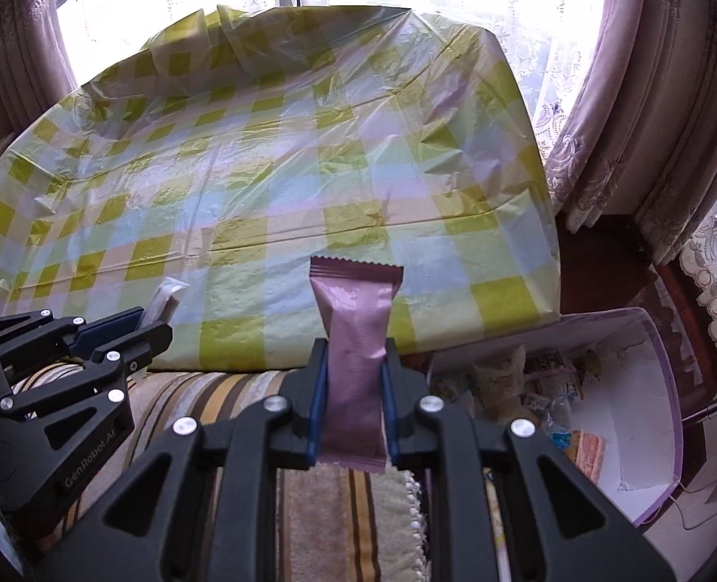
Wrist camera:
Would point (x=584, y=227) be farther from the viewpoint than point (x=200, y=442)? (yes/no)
yes
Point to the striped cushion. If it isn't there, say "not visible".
(x=332, y=504)
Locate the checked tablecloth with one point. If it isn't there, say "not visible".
(x=278, y=172)
